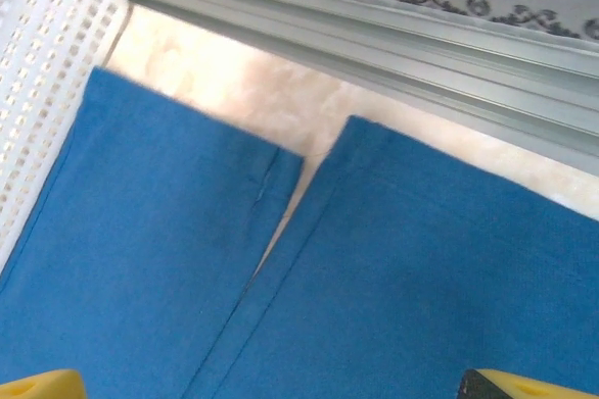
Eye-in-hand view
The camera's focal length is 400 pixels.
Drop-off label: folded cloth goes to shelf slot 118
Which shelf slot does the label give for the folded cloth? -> The label gives shelf slot 118.
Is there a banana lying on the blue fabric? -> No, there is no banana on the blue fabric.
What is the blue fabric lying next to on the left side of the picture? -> The blue fabric is next to a white surface with rows of small holes.
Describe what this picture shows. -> Blue fabric with a split between two sections lies on a pale, mottled surface, with a silvery rail along the top, a white perforated object at the left and yellow gripper tips at the bottom corners.
What is the vertical displacement of the metal rail seen at (404, 50) from the gripper axis in the gripper's own frame? Roughly is fine. Tell me briefly. -> Moving 7 centimetres up aligns it.
